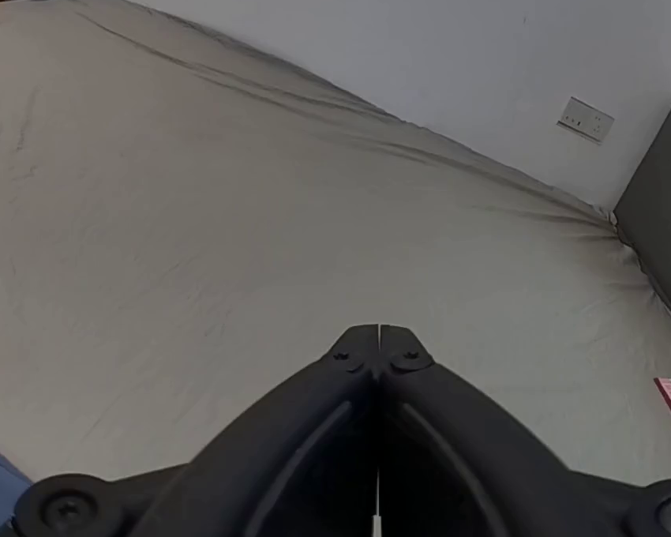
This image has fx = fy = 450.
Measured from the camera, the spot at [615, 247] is 1149 mm away.
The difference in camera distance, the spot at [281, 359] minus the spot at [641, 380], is -171 mm.
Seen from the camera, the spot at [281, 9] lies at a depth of 1215 mm.
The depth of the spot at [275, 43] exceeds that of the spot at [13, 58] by 555 mm.
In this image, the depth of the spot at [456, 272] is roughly 774 mm.
